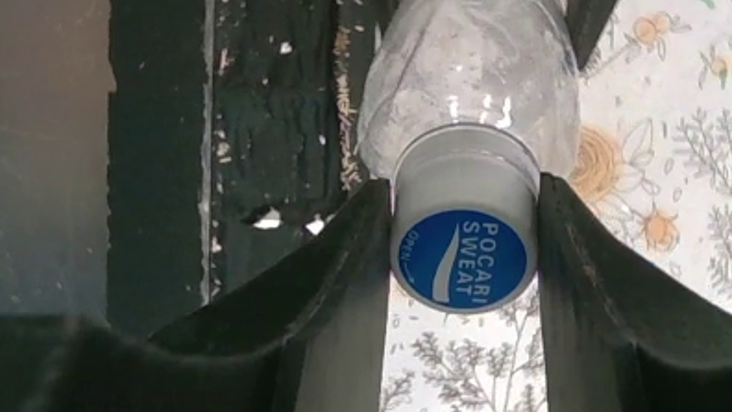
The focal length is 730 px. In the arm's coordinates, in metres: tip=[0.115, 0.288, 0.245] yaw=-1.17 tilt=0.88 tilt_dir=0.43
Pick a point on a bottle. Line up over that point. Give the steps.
Bottle: at (470, 98)
Where the gripper would land: (467, 191)
Error right in the image ~ 0.000 m
Error up in the image ~ 0.020 m
Image right, in the arm's axes = (cos(yaw), sin(yaw)) = (cos(-1.17), sin(-1.17)) = (0.390, -0.921)
Image up, in the arm's axes = (-sin(yaw), cos(yaw)) = (0.921, 0.390)
Move = error right * image right + error up * image up = 0.000 * (0.390, -0.921) + 0.020 * (0.921, 0.390) = (0.018, 0.008) m
Target = tip + move = (0.115, 0.288) + (0.018, 0.008) = (0.133, 0.296) m
Length of the move = sqrt(0.018**2 + 0.008**2) = 0.01970 m
Lined up before moving (within 0.02 m)? 0.01970 < 0.02, so yes
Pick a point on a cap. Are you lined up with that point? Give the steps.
Cap: at (466, 178)
Where the gripper would land: (467, 191)
Error right in the image ~ 0.000 m
Error up in the image ~ 0.004 m
Image right, in the arm's axes = (cos(yaw), sin(yaw)) = (cos(-1.17), sin(-1.17)) = (0.390, -0.921)
Image up, in the arm's axes = (-sin(yaw), cos(yaw)) = (0.921, 0.390)
Move = error right * image right + error up * image up = 0.000 * (0.390, -0.921) + 0.004 * (0.921, 0.390) = (0.004, 0.002) m
Target = tip + move = (0.115, 0.288) + (0.004, 0.002) = (0.119, 0.290) m
Length of the move = sqrt(0.004**2 + 0.002**2) = 0.004 m
Lined up (within 0.02 m)? 0.004 < 0.02, so yes
